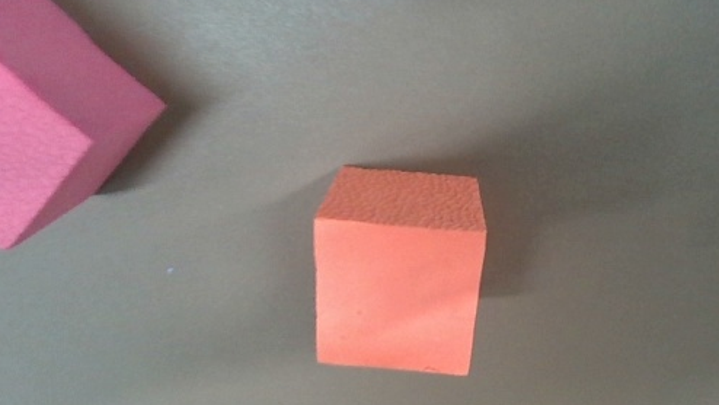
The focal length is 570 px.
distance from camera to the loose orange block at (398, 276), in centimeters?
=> 20.3 centimeters
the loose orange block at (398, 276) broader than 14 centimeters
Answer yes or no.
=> no
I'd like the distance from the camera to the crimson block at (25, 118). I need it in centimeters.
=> 18.3 centimeters
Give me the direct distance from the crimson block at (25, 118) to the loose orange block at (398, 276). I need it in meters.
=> 0.134 meters
